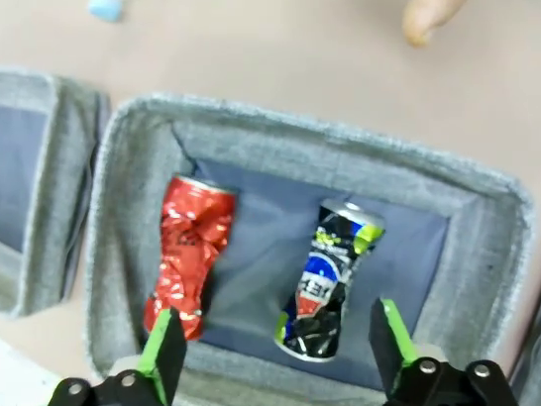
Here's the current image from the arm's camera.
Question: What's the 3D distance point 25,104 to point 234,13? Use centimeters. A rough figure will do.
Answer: That's roughly 24 centimeters.

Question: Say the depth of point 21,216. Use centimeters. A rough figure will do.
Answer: Around 33 centimeters.

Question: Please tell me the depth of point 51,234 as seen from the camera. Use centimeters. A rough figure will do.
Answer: 27 centimeters, roughly.

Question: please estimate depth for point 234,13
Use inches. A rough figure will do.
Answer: About 12 inches.

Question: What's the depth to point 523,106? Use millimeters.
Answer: Depth: 257 millimeters.

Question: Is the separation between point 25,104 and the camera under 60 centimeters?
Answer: yes

